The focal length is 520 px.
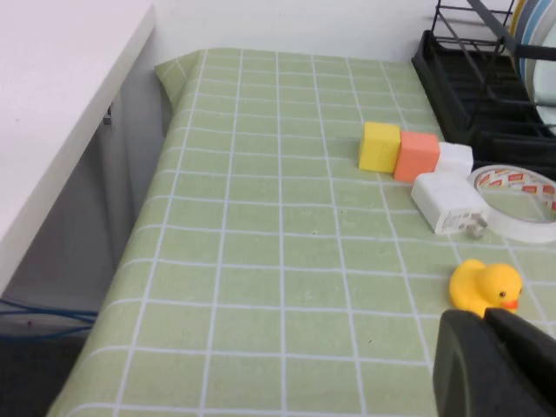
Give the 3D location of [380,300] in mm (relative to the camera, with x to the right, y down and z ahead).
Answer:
(77, 62, 382)

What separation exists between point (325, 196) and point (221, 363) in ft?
0.655

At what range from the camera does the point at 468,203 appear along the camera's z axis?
17.33 inches

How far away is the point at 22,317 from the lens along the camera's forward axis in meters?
1.081

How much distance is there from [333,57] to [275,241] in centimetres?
40.4

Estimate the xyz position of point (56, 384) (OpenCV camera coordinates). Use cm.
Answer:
(-45.1, 34.9, 109.2)

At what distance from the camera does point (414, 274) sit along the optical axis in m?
0.406

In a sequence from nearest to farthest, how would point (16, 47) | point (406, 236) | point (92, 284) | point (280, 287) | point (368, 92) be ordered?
point (280, 287)
point (406, 236)
point (16, 47)
point (368, 92)
point (92, 284)

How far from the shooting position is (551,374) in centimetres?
8.4

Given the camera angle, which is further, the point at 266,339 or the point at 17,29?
the point at 17,29

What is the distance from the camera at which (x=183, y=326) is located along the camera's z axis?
0.349 meters

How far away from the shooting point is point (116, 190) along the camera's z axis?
0.840 meters

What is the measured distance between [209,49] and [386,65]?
242 millimetres

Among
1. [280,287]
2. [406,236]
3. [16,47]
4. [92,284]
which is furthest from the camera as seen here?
[92,284]

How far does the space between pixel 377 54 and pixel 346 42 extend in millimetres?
49

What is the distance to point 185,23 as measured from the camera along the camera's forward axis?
0.717 metres

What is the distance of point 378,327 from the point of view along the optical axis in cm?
36.2

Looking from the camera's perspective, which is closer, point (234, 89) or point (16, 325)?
point (234, 89)

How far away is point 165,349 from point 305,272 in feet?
0.393

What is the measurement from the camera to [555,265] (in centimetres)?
42.9

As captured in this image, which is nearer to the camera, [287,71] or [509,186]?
[509,186]

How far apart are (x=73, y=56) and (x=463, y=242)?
442mm

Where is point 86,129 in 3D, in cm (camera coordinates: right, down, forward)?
(-17.3, -8.0, 48.5)
